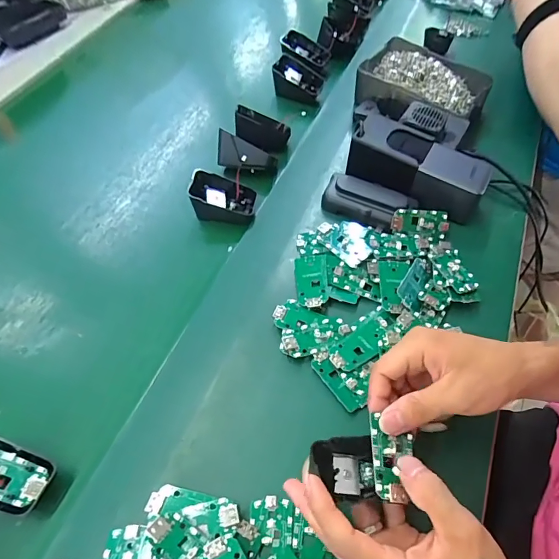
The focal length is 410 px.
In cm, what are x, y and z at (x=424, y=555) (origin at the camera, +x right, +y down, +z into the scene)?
(8.7, 16.5, 21.3)

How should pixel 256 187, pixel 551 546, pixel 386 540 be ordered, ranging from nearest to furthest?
1. pixel 386 540
2. pixel 551 546
3. pixel 256 187

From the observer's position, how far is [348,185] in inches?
18.61

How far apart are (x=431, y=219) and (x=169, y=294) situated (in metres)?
0.289

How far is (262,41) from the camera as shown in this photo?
2.463 ft

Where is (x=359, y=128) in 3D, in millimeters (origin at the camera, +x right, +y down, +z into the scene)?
(96, -164, 480)

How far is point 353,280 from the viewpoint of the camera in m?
0.413

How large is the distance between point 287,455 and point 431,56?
1.867ft

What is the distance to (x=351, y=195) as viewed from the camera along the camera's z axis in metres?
0.468

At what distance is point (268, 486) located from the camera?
31.0 centimetres

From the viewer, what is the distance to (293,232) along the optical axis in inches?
18.47

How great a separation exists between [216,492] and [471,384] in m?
0.209

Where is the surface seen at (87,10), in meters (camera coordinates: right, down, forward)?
(-0.302, -0.435, 0.826)

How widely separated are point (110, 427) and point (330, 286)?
23.5cm

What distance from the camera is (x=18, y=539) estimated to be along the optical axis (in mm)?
321

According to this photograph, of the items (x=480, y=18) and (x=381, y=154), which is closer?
(x=381, y=154)

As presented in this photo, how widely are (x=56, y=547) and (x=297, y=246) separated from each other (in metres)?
0.331

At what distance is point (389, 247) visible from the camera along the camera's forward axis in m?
0.433

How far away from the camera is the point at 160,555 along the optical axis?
0.889 feet

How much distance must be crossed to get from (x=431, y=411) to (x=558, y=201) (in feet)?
1.852

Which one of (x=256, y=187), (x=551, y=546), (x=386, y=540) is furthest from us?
(x=256, y=187)

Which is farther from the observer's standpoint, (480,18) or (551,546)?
(480,18)
